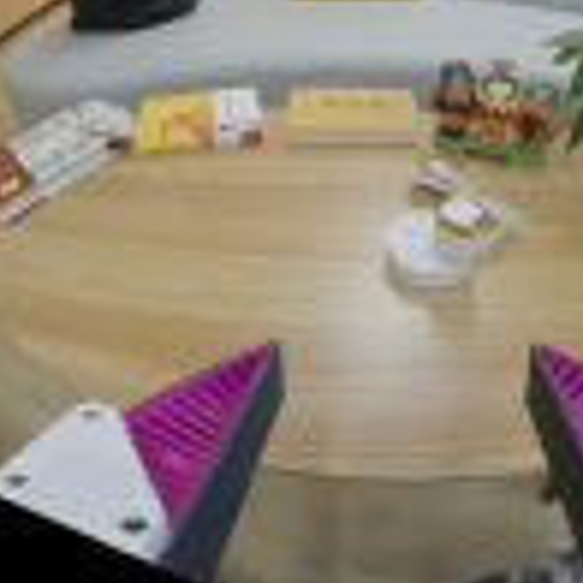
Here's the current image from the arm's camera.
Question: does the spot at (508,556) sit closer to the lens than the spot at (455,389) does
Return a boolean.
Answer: false

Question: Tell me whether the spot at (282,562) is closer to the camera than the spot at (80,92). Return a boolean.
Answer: true

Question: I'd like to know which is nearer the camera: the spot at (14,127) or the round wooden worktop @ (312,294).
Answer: the round wooden worktop @ (312,294)

